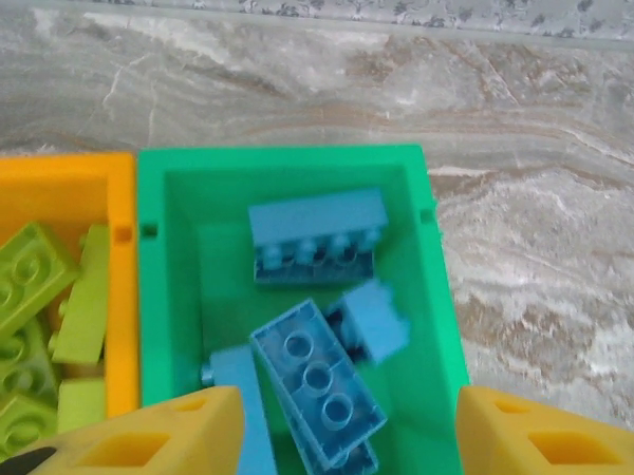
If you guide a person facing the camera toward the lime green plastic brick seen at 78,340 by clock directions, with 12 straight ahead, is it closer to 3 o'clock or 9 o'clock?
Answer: 3 o'clock
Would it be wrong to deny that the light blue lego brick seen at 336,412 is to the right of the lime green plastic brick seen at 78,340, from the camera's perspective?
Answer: yes
